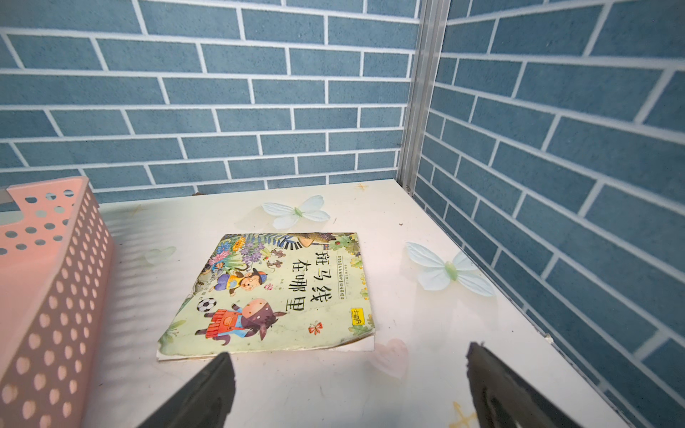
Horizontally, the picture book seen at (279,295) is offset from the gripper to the left.
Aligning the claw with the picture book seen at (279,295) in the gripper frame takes 0.07 m to the left and 0.09 m down.
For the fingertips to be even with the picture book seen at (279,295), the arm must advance 0.13 m.
